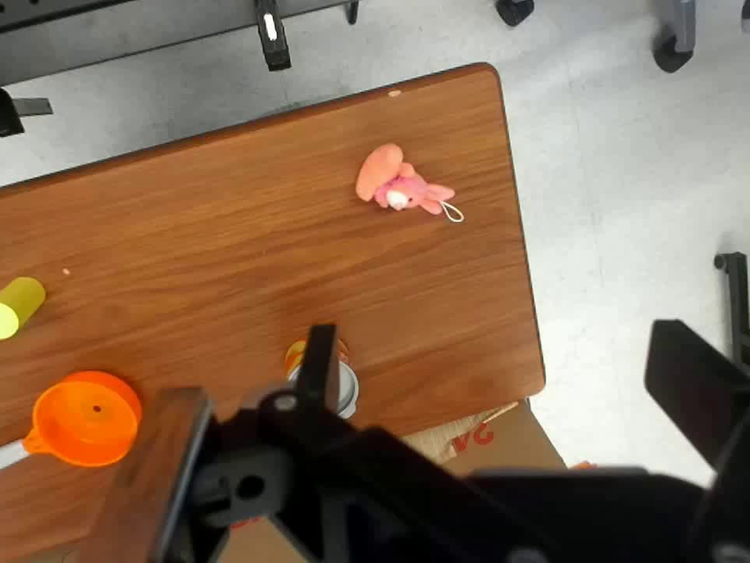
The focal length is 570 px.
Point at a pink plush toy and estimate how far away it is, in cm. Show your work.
Location: (391, 182)
Edge pixels: (362, 166), (450, 198)
Size in pixels = sqrt((450 - 362)^2 + (198 - 166)^2) = 94 px
Actual size ≈ 8.3 cm
Depth = focal length * actual size / size in pixels = 570 * 8.3 / 94 = 50.3 cm
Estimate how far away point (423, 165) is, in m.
0.507
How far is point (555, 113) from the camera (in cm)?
123.9
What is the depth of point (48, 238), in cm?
47.3
